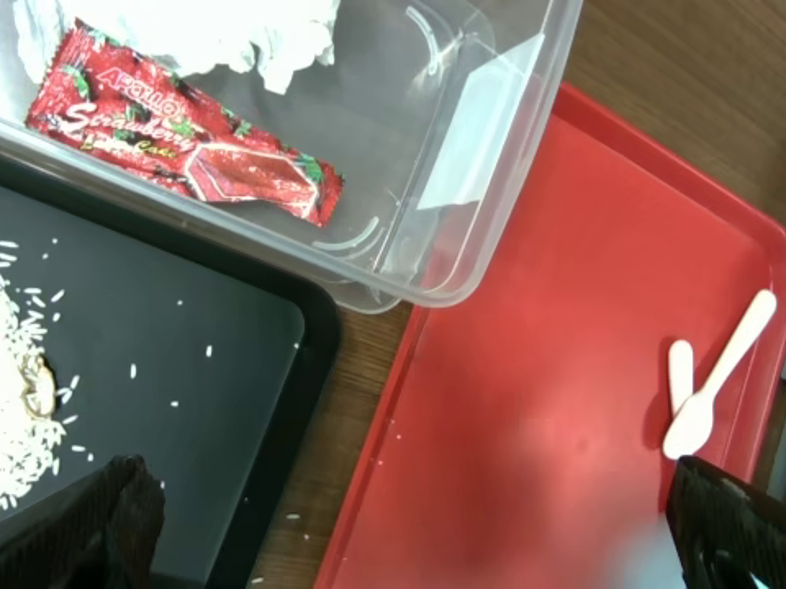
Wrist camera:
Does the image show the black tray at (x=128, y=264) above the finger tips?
Yes.
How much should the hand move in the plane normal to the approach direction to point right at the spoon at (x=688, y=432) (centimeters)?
Right: 18.9 centimeters, then down: 17.3 centimeters.
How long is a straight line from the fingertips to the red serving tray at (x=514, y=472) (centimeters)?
25.3 centimeters.
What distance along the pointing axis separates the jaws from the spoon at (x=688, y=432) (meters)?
0.216 meters.
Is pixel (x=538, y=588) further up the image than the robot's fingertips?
No.
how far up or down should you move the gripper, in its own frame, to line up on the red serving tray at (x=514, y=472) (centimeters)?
Down: 17.0 centimeters.
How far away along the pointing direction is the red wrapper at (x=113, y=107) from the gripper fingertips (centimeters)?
17.6 centimeters.
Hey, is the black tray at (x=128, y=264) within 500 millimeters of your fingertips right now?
Yes.
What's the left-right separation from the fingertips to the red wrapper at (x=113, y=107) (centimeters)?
Left: 13.4 centimeters.
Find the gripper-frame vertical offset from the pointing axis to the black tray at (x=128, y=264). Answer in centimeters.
Down: 2.3 centimeters.
